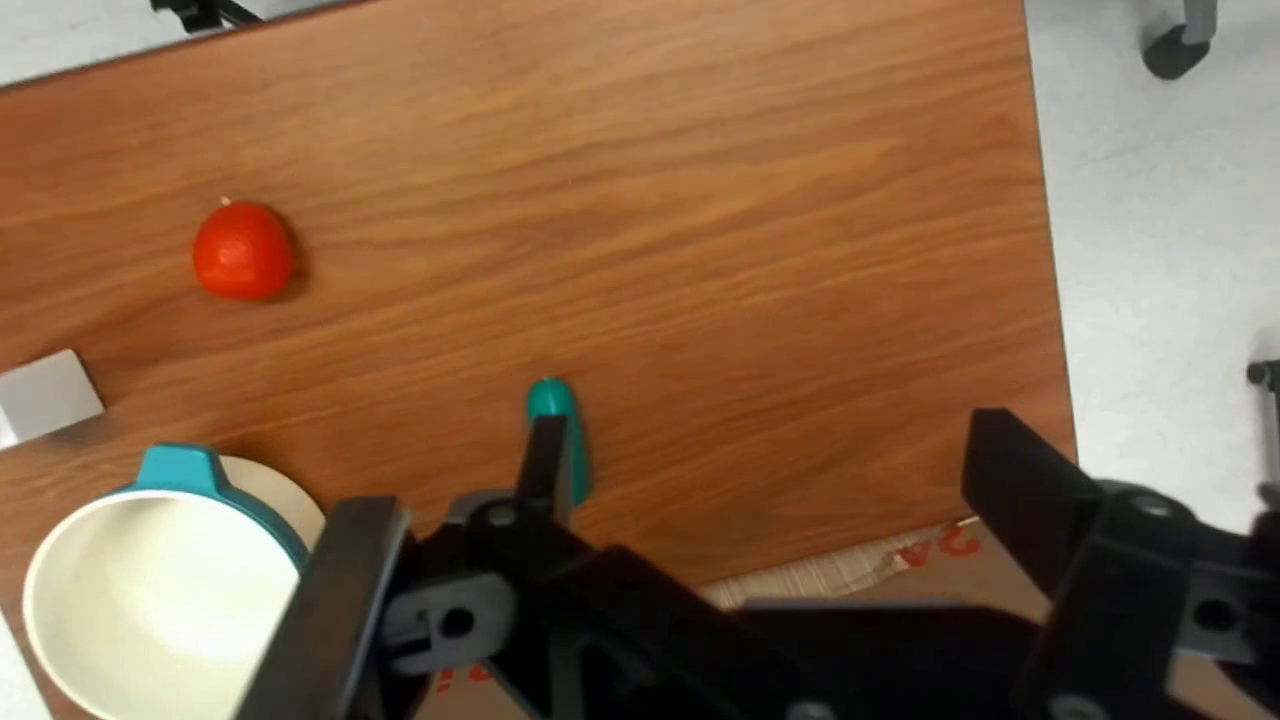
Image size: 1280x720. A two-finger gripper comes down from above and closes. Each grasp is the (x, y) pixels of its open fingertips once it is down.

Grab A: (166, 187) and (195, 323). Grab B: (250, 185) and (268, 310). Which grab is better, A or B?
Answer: B

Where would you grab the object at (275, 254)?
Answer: [[237, 180], [265, 316]]

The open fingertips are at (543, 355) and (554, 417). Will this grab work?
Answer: Yes

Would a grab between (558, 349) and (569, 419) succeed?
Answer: Yes

